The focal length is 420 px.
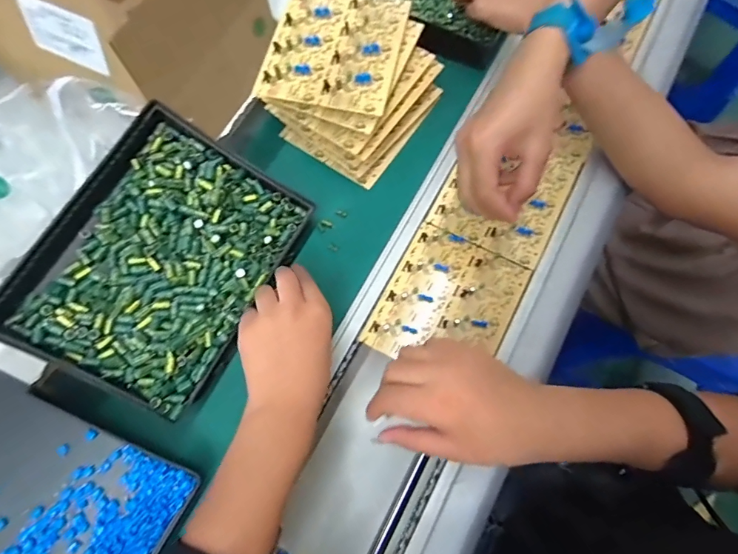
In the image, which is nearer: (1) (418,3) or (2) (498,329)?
(2) (498,329)

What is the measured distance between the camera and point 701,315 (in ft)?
1.656

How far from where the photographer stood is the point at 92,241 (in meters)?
0.365

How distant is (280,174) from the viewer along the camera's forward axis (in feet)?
1.544

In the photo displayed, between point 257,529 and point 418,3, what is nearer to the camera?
point 257,529

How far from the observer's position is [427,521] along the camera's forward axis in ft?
1.140

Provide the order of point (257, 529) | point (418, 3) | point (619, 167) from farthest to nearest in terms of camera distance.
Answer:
point (418, 3), point (619, 167), point (257, 529)

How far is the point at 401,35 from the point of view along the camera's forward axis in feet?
1.318

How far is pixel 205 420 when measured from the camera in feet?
1.216

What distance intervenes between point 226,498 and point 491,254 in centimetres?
30.6

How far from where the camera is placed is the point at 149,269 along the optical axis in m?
0.377

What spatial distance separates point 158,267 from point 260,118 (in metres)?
0.190

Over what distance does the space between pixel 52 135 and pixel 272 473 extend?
0.503 metres

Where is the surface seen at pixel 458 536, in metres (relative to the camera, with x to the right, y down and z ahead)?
(0.074, 0.212, 0.341)

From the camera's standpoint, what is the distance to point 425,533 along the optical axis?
0.342 meters

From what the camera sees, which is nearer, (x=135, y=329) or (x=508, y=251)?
(x=135, y=329)

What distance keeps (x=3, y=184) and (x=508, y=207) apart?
520mm

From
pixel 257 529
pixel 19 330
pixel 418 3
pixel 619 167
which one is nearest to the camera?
pixel 257 529

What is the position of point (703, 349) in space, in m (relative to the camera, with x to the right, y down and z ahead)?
(0.423, 0.091, 0.515)

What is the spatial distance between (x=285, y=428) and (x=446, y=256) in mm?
227

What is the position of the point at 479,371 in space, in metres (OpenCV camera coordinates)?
(0.073, 0.062, 0.275)

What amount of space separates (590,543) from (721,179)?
392 mm

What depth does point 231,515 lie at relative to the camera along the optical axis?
25.3cm
